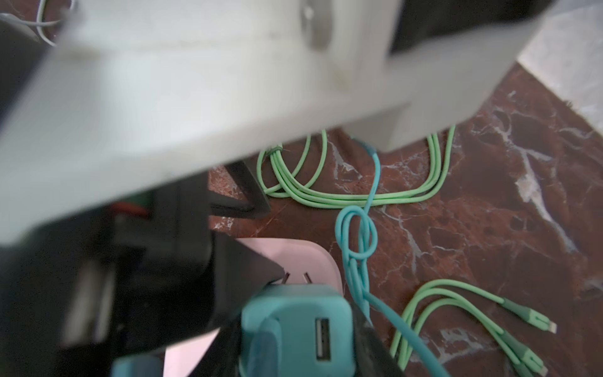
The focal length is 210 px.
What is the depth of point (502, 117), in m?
0.201
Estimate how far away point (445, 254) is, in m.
0.165
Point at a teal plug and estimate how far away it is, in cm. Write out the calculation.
Location: (296, 319)
Edge pixels: (242, 330), (353, 330)
Span in pixels = 353 - 242 = 111 px
True span ~ 3.9 cm
Distance = focal length * true span / span in pixels = 210 * 3.9 / 111 = 7.4 cm
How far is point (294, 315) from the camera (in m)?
0.077
